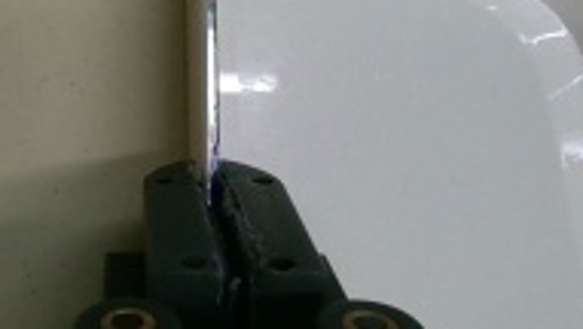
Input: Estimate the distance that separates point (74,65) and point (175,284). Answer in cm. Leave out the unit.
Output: 6
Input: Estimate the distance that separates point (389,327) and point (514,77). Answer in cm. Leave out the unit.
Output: 15
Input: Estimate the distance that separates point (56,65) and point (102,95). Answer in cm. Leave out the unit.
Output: 1
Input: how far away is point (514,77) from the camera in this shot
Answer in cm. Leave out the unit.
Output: 20
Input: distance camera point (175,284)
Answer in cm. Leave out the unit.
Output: 8
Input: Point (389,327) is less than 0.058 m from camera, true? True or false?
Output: false
